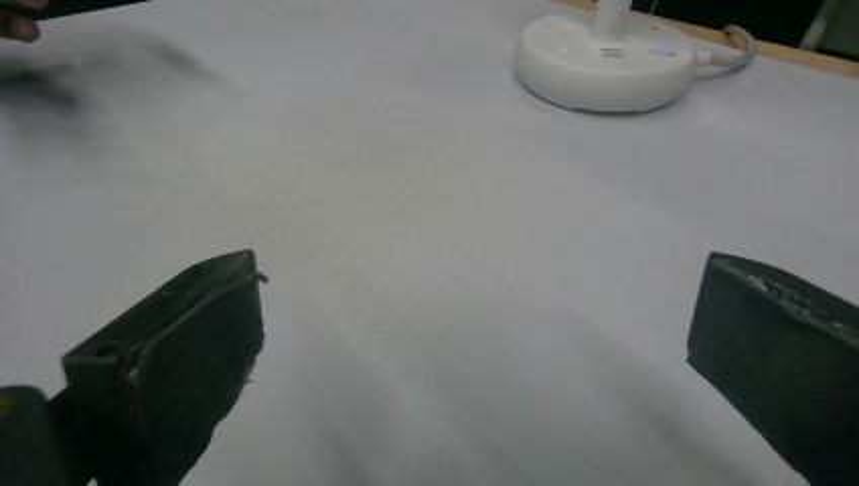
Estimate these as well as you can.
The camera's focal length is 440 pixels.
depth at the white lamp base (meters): 0.278
